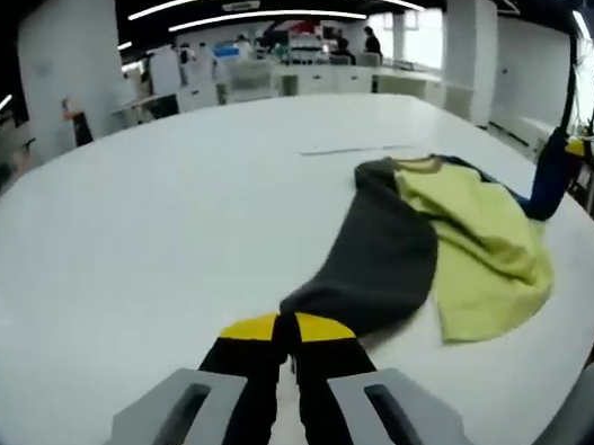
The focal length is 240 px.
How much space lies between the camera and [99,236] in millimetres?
295

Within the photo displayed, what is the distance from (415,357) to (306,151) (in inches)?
16.49

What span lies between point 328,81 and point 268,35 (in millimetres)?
3982

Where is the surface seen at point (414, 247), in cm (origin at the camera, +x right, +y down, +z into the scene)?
(12.7, 2.8, 23.6)

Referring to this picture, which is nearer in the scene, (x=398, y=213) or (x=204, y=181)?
(x=398, y=213)

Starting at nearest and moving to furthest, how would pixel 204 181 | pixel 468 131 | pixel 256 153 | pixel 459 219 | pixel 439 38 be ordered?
pixel 459 219
pixel 204 181
pixel 256 153
pixel 468 131
pixel 439 38

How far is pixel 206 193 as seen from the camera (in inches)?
14.67

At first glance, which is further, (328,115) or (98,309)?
(328,115)

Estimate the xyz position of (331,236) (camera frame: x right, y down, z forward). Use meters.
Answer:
(0.042, 0.016, 0.286)

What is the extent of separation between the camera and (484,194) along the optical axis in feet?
1.09

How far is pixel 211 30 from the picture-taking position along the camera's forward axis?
4035 mm

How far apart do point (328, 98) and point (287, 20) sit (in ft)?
17.98

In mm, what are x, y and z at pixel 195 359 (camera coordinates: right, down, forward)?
(-86, 121, 169)

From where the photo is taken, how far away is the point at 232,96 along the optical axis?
78.28 inches

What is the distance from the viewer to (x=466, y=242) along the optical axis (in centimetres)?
24.2

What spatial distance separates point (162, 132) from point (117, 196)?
1.384ft

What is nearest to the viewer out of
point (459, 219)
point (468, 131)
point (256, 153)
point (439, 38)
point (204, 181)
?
point (459, 219)

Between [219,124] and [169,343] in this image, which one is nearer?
[169,343]

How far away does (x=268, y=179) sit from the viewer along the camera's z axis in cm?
39.6

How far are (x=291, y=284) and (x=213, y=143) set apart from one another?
457 mm

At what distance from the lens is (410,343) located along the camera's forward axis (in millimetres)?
174

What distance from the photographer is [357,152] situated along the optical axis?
46.7cm

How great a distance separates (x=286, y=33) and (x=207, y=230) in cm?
616.7
